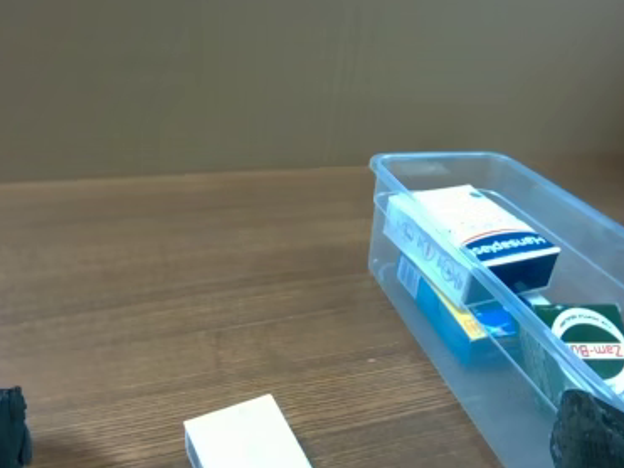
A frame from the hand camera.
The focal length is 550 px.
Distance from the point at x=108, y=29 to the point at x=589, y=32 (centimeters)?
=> It's about 57.4 centimeters.
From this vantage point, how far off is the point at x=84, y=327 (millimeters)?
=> 374 millimeters from the camera.
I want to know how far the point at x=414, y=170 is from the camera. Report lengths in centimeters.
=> About 44.7 centimeters from the camera.
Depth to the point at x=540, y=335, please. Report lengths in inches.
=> It's roughly 10.3 inches from the lens.
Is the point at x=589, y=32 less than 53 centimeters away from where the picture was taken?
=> nope
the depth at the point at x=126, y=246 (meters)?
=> Somewhere near 0.470 meters.
